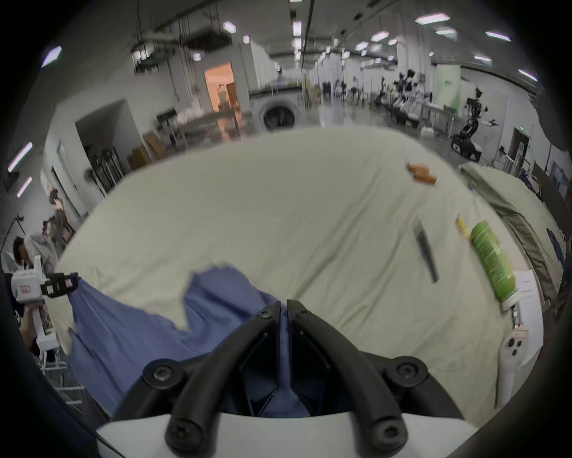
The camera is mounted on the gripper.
The spot at column 161, row 339 appears at a camera distance of 13 cm.
Of the spot at column 183, row 345 and the spot at column 394, row 288, the more remote from the camera is the spot at column 394, row 288.
Straight-line distance, the spot at column 369, row 280 to the spot at column 183, row 345: 23 cm.
